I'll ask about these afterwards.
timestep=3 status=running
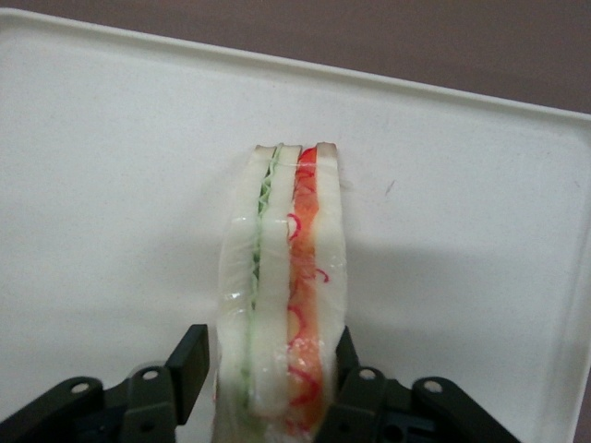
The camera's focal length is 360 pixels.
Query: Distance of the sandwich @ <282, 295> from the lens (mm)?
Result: 139 millimetres.
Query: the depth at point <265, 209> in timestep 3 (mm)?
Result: 154 millimetres.
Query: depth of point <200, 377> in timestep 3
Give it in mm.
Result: 150 millimetres.
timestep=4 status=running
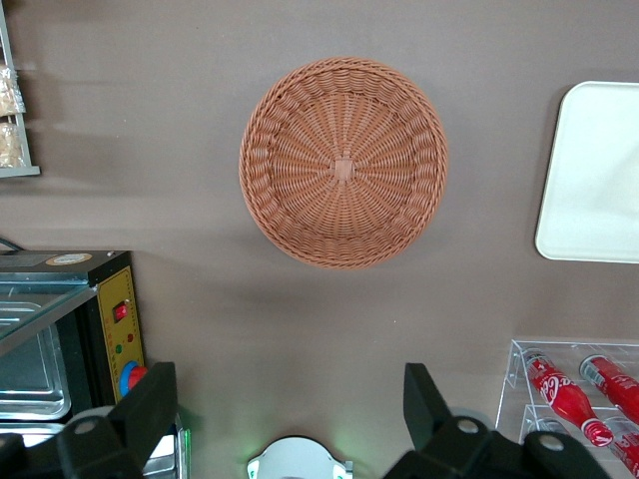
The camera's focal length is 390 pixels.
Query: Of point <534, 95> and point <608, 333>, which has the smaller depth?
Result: Point <534, 95>.
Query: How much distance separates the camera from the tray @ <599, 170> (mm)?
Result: 584 millimetres.
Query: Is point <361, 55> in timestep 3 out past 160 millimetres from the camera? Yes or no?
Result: Yes.
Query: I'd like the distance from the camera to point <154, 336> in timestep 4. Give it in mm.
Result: 680 millimetres.
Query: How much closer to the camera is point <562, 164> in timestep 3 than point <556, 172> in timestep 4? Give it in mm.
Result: 378 millimetres.
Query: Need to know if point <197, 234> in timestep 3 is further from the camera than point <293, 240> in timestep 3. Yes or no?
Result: Yes.
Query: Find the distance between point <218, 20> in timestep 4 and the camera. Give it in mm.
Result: 548 millimetres.
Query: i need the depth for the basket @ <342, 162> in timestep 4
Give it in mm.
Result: 587 millimetres.
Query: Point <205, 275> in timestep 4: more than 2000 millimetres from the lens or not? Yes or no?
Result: No.
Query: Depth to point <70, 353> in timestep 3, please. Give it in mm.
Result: 206 millimetres.
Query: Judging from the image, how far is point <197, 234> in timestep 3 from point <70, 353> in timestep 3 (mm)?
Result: 102 millimetres.
